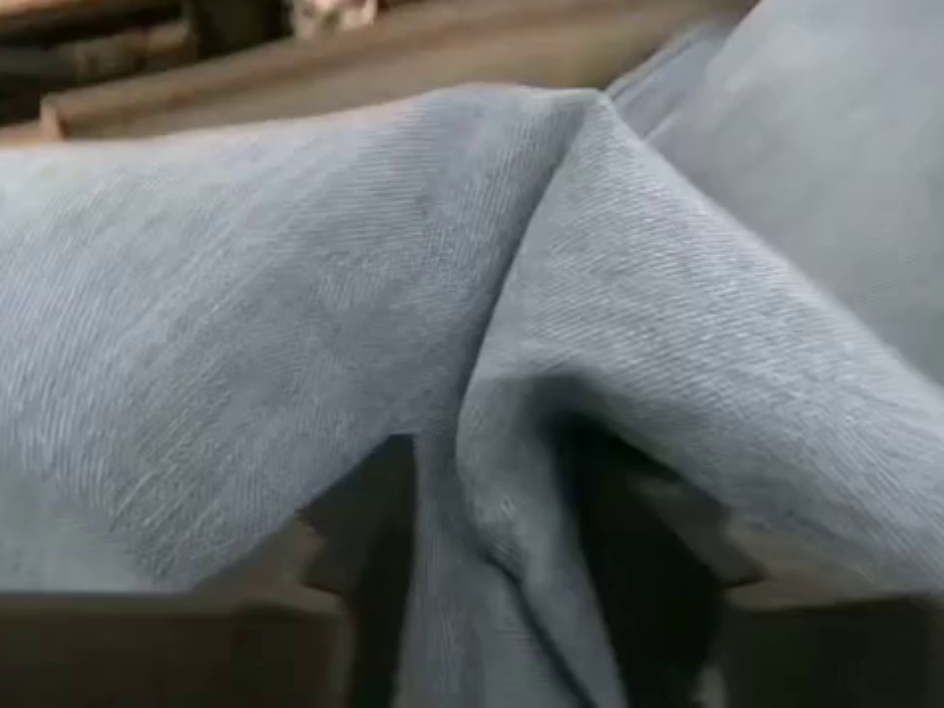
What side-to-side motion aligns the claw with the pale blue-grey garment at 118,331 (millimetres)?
left by 66 mm
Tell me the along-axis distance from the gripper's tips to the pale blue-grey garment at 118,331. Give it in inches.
around 0.4 in
